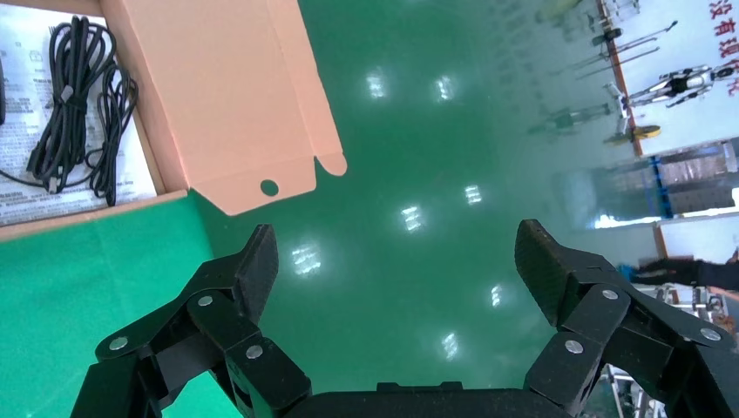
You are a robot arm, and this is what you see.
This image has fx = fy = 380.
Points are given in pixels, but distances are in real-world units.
spatial distance the spot at (390, 256) to the spot at (152, 39)	19.9 inches
the spot at (715, 121)/the spot at (64, 219) farther from lens	the spot at (715, 121)
the spot at (330, 279) observed depth	23.8 inches
the spot at (708, 92) depth from viewpoint	125.4 inches
